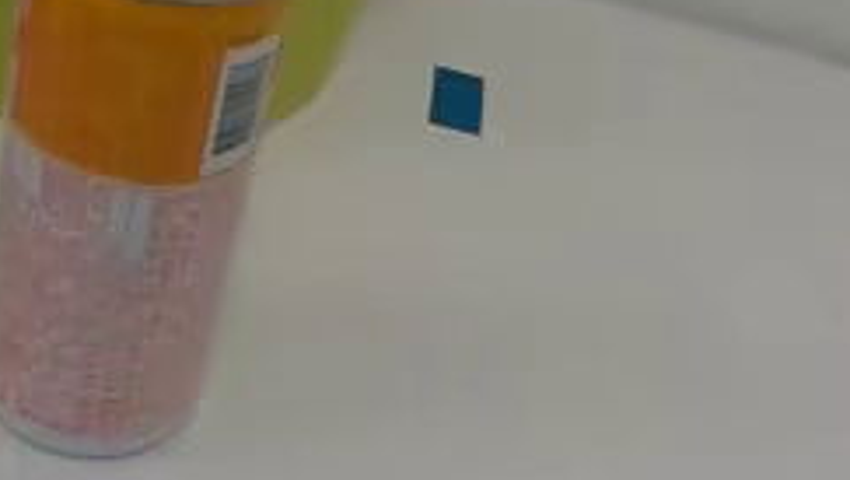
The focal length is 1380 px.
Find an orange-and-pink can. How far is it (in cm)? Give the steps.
Location: (148, 33)
Endpoints: (5, 138), (248, 172)
Apparent size = √((248 - 5)² + (172 - 138)²) = 245 px
Real size ≈ 4.8 cm
Distance = focal length · real size / apparent size = 1380 · 4.8 / 245 = 27.0 cm
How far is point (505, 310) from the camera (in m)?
0.42
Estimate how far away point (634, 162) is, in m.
0.50
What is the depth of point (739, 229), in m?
0.49
